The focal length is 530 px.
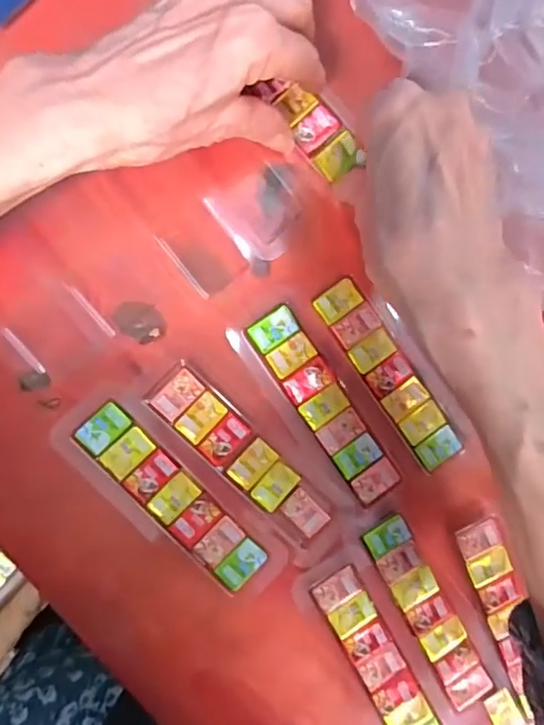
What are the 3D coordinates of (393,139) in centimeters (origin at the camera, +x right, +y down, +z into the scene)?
(4.7, -8.7, 20.6)

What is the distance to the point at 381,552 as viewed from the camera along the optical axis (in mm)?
296

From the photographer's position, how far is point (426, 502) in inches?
11.98

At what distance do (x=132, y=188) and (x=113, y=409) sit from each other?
0.385 ft

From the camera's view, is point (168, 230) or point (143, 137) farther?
point (168, 230)

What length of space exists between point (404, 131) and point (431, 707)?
1.000 feet

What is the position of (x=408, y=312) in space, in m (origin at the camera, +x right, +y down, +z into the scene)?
(0.053, -0.019, 0.204)

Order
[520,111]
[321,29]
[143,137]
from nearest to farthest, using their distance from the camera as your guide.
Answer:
1. [143,137]
2. [520,111]
3. [321,29]

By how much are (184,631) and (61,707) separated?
10.9 cm

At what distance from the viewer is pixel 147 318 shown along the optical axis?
11.32 inches

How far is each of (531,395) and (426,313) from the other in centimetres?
5.0

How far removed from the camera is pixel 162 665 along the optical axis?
0.293 metres

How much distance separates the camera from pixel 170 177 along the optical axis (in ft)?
0.938

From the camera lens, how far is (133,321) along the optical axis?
0.286 metres

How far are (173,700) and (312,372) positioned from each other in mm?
195

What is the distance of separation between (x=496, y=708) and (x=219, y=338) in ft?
0.885

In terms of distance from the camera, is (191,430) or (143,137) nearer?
(143,137)

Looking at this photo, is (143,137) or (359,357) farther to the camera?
(359,357)

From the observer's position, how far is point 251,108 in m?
0.254

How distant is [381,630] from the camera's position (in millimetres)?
297

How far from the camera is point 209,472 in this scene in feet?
0.933

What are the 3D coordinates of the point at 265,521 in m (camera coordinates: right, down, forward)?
(-0.003, 0.086, 0.288)

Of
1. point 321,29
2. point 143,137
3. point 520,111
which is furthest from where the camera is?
point 321,29
